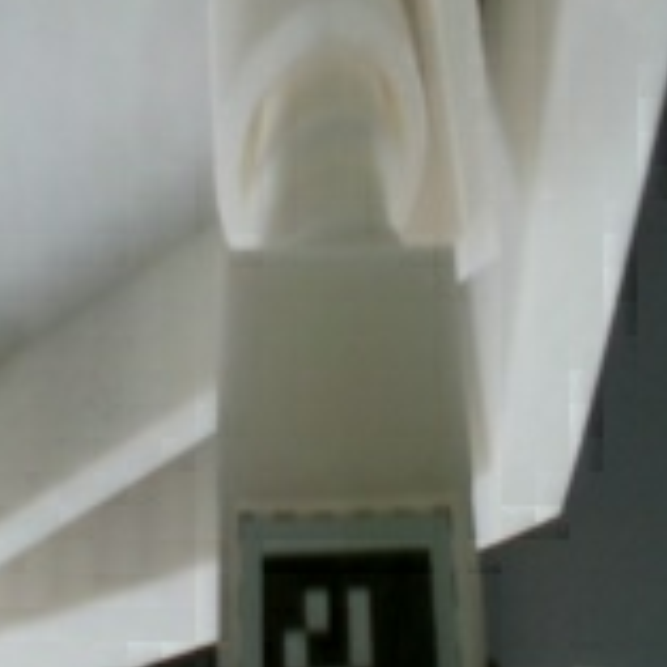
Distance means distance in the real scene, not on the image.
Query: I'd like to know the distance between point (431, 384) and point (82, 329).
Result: 3.5 inches
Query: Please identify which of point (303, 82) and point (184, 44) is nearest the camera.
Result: point (303, 82)
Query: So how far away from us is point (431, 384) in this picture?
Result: 3.2 inches
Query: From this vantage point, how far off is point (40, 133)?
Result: 4.9 inches
